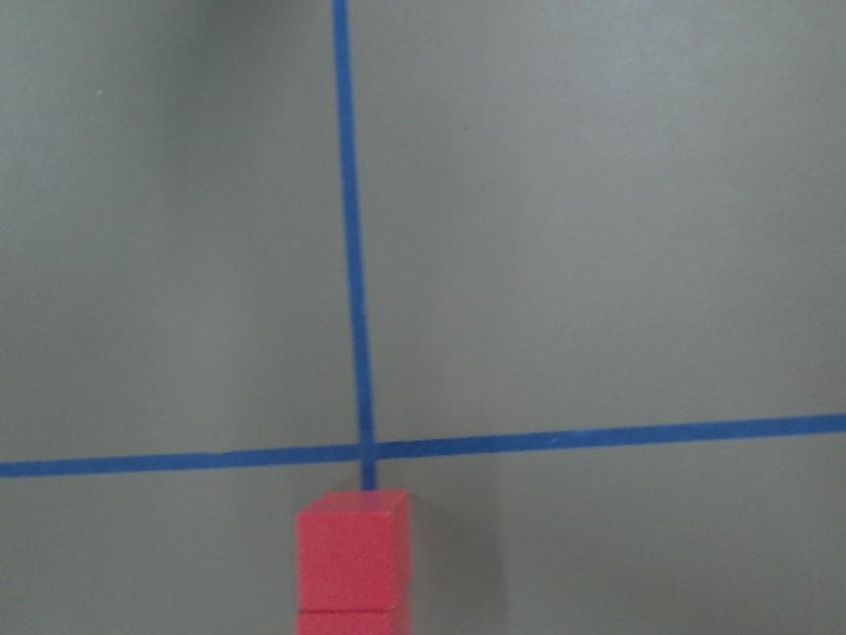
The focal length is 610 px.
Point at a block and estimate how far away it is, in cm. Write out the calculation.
Location: (353, 536)
Edge pixels: (298, 550), (410, 550)
Size in the image = 410 − 298 = 112 px
True size ≈ 6.3 cm
Depth = focal length × true size ÷ size in the image = 610 × 6.3 ÷ 112 = 34.3 cm
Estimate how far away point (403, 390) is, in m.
0.365
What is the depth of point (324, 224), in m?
0.380
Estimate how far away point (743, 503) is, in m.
0.332
